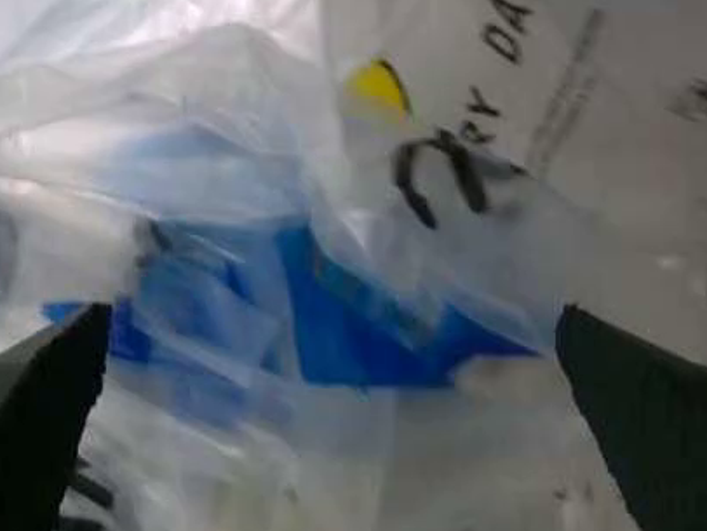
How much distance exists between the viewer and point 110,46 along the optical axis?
267 millimetres

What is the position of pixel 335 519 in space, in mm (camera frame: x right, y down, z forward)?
(-8, 84, 244)

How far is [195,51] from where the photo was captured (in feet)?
0.89

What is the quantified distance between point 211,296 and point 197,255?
1.6cm

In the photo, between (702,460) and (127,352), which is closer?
(702,460)

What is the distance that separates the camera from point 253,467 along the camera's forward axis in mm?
243

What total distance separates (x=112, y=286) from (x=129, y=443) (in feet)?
0.17

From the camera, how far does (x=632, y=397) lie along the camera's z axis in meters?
0.11

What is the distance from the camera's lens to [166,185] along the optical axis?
0.25 m

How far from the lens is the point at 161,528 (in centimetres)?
22.4

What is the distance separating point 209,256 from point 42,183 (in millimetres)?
80

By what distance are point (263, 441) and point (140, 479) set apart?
0.05 m

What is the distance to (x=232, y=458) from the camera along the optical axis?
0.795 feet

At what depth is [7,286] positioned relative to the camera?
22.6 centimetres

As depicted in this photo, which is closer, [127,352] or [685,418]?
[685,418]

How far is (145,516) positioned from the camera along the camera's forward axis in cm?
22.3

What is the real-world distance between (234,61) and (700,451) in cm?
22.7

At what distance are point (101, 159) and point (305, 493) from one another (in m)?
0.14

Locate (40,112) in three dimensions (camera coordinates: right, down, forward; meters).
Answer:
(-0.144, -0.053, 0.251)

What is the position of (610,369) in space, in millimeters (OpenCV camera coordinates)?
(48, 15, 113)
